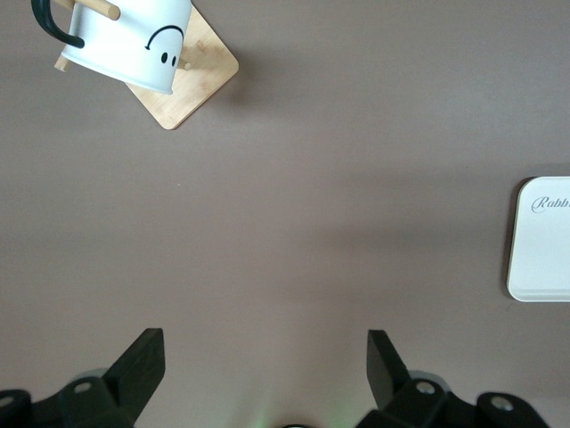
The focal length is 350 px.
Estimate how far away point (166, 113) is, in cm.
55.3
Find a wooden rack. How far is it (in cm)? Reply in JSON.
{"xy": [197, 81], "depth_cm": 54.1}
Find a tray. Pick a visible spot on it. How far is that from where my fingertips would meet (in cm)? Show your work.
Where the fingertips would meet: pixel (266, 348), depth: about 16.4 cm
Tray: pixel (541, 241), depth: about 58.2 cm
Ahead = object depth - fingertip depth = 58.2 - 16.4 = 41.8 cm
Right of the fingertips: about 44.1 cm
Down from the fingertips: about -2.2 cm
Straight-line distance = sqrt(ahead^2 + right^2 + down^2) = sqrt(41.8^2 + 44.1^2 + (-2.2)^2) = 60.8 cm
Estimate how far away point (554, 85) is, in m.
0.533
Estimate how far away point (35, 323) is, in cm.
65.1
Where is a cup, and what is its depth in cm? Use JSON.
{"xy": [133, 40], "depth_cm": 26.2}
